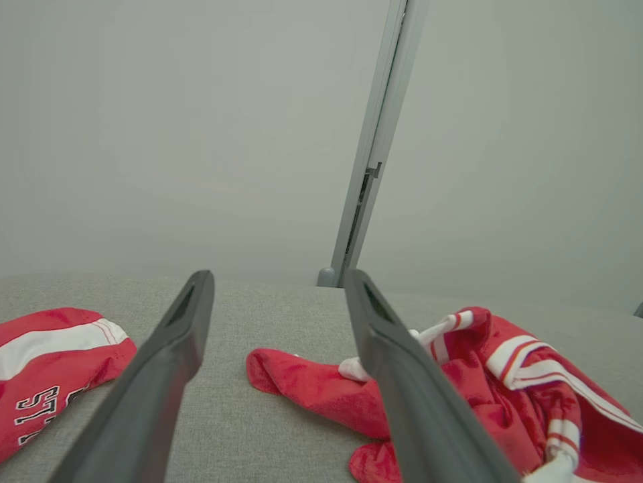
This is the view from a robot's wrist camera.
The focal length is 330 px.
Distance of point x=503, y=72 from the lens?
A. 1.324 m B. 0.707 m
B.

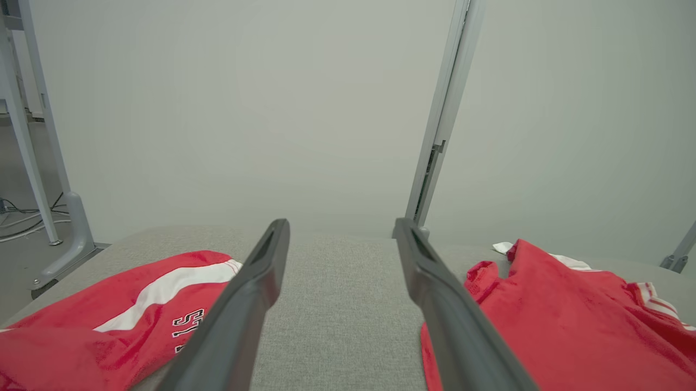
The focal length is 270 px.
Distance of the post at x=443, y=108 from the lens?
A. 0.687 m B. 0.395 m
A.

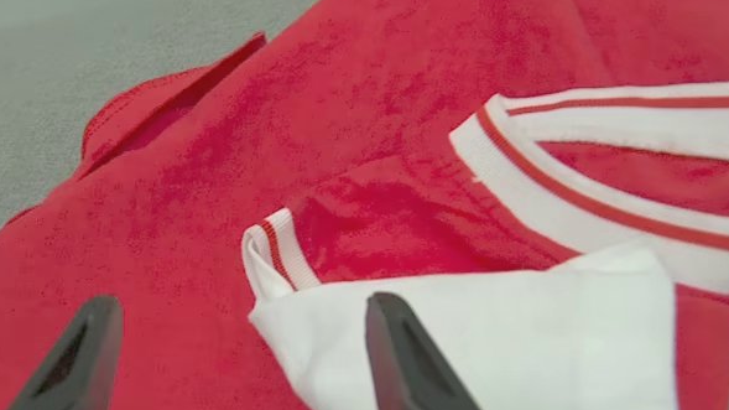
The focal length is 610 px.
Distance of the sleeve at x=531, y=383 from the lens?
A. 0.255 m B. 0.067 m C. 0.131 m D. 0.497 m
C.

